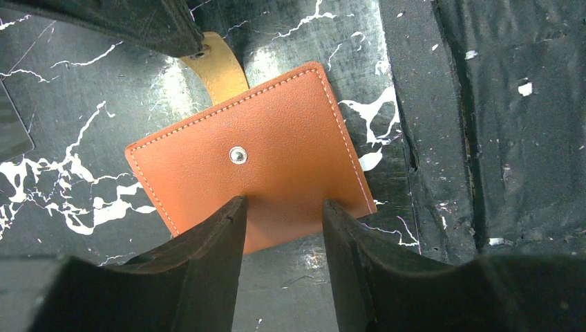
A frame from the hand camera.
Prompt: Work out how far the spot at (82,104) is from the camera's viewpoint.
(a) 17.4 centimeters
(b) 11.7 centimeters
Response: a

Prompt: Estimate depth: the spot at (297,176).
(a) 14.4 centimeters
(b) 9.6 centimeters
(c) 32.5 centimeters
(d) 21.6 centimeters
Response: a

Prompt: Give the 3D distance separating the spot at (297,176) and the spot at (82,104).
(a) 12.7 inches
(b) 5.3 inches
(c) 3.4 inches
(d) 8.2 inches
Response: b

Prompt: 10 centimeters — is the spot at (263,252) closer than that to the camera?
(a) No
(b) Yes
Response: a

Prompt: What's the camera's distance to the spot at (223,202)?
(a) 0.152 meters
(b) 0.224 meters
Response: a

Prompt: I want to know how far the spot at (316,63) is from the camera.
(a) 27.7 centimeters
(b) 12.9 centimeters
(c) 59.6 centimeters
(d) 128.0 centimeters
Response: b

